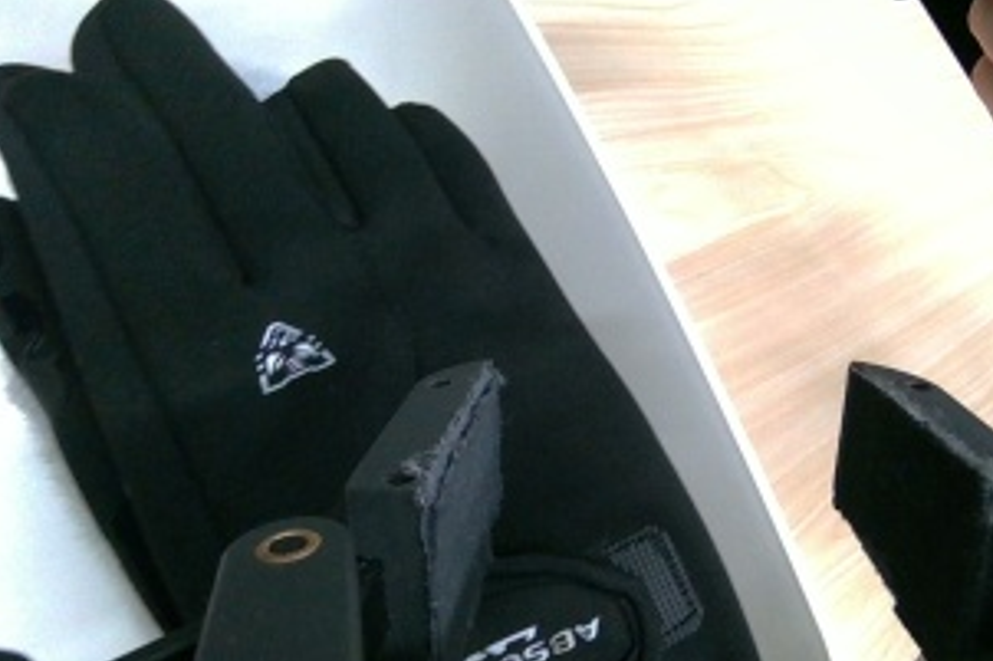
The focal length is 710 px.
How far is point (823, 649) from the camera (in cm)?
18.0
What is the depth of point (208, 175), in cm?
14.9
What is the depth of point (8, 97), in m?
0.143
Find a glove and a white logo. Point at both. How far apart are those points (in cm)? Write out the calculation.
Glove: at (251, 258), depth ≈ 14.5 cm
White logo: at (290, 356), depth ≈ 14.1 cm
Offset across the image ≈ 2.3 cm
Depth offset = 14.5 − 14.1 = 0.4 cm
Distance = √(offset across the image² + depth offset²) = √(2.3² + 0.4²) = 2.3 cm
